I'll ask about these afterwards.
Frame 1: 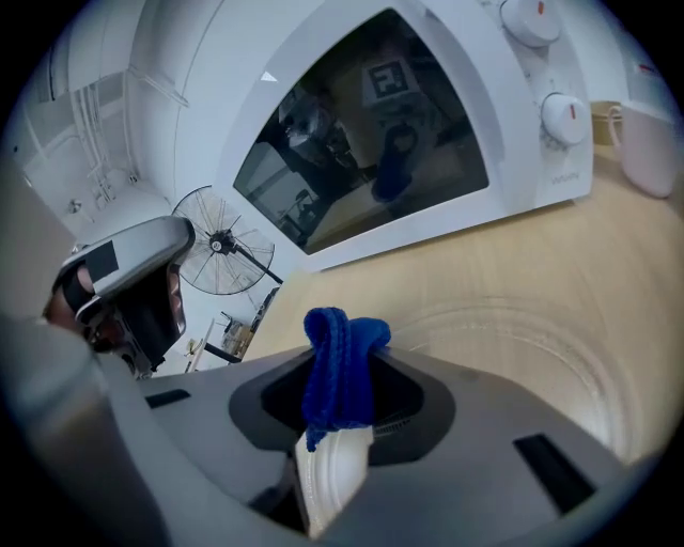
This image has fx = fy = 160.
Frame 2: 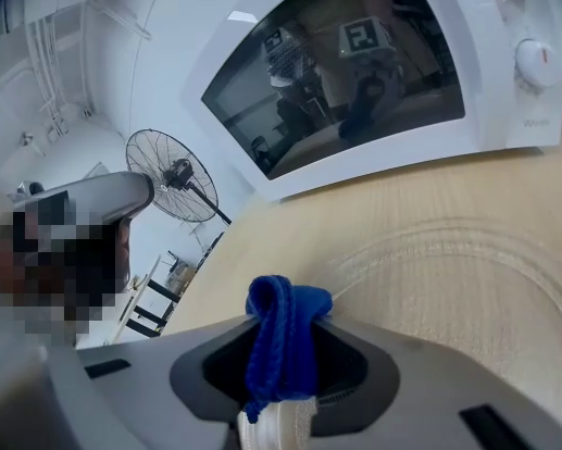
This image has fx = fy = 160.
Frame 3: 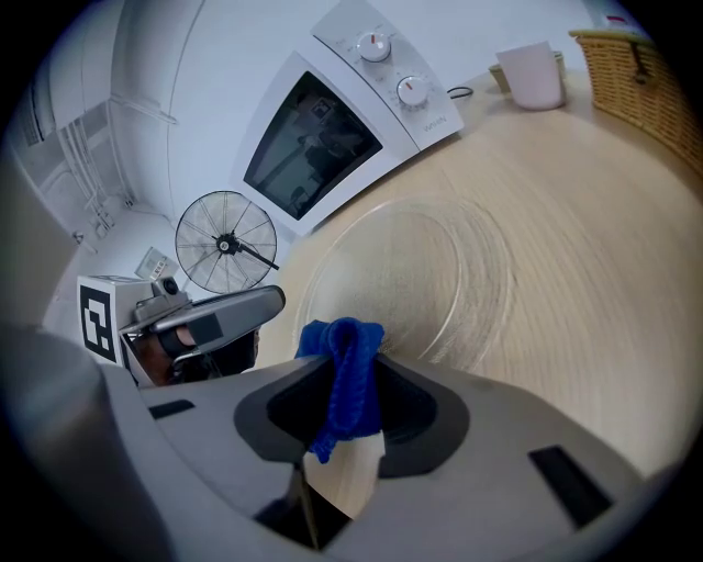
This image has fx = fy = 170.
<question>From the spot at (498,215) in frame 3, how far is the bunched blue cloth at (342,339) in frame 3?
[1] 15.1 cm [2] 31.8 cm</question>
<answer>1</answer>
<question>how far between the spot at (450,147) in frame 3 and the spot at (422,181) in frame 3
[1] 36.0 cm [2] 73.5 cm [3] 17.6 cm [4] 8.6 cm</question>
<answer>4</answer>
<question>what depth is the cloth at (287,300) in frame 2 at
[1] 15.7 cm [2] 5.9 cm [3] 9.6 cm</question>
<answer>3</answer>
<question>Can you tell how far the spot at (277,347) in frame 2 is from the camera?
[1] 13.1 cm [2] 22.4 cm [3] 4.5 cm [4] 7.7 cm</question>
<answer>4</answer>
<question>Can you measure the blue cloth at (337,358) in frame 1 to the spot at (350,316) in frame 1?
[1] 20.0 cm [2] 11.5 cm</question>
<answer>2</answer>
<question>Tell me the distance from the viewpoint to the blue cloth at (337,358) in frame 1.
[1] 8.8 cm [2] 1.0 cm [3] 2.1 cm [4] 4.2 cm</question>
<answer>1</answer>
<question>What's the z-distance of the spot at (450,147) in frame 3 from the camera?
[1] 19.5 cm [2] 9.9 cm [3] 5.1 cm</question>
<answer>1</answer>
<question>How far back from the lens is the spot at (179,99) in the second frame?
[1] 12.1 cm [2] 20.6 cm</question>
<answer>2</answer>
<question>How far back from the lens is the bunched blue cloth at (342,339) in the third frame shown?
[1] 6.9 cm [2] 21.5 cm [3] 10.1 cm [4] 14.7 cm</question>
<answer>3</answer>
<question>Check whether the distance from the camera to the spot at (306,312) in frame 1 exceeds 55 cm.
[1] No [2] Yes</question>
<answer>1</answer>
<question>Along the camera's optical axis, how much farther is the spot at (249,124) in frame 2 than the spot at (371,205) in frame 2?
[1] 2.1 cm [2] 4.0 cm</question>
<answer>2</answer>
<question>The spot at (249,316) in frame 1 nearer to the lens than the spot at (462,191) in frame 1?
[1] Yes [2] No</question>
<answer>2</answer>
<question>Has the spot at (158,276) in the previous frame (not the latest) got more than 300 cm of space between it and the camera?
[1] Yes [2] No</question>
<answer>2</answer>
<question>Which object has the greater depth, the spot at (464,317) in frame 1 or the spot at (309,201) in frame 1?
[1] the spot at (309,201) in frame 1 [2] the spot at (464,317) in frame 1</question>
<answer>1</answer>
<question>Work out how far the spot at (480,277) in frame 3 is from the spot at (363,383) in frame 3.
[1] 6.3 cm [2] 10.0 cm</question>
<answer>2</answer>
